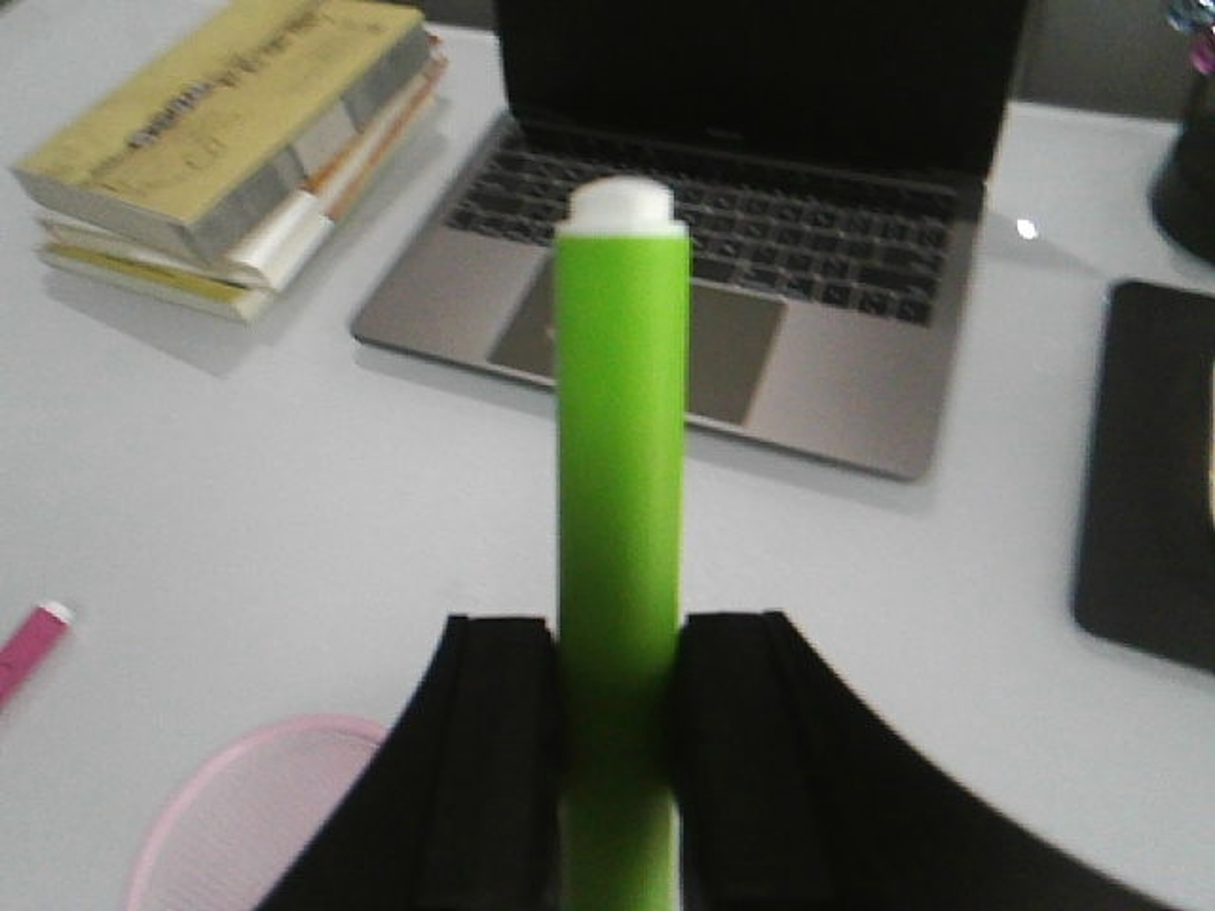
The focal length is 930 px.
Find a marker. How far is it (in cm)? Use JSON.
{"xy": [621, 245], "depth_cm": 9.1}
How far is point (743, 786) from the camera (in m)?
0.085
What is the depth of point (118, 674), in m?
0.397
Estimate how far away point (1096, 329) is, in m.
0.471
